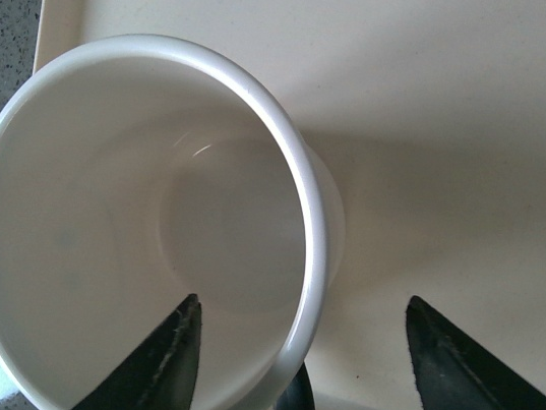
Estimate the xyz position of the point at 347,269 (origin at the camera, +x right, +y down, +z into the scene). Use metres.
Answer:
(0.030, 0.026, 0.162)

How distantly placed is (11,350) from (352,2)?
0.17m

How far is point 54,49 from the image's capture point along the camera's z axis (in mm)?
197

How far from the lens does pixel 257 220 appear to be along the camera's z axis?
172 millimetres

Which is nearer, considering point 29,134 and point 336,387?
point 29,134

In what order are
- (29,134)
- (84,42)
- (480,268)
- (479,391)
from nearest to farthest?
(479,391), (29,134), (480,268), (84,42)

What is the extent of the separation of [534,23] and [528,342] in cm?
11.5

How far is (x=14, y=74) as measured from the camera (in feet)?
0.69

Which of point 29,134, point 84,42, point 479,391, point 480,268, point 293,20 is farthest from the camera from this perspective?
point 84,42

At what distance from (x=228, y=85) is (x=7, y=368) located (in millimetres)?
87

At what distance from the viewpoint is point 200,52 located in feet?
0.28

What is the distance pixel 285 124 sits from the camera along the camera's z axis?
0.262ft

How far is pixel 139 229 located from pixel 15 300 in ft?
0.21

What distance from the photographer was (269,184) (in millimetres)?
171

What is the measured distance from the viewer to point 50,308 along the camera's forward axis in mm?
114

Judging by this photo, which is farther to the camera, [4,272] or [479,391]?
[4,272]

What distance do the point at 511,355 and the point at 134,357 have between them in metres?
0.14

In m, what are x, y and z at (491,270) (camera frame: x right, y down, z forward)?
(0.081, 0.024, 0.149)

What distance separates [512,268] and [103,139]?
14.9 centimetres

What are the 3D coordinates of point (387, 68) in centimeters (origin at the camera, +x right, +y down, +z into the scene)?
(4.5, -5.4, 16.1)

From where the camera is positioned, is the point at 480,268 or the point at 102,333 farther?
the point at 480,268

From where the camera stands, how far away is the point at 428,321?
0.09 m

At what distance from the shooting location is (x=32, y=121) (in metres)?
0.10
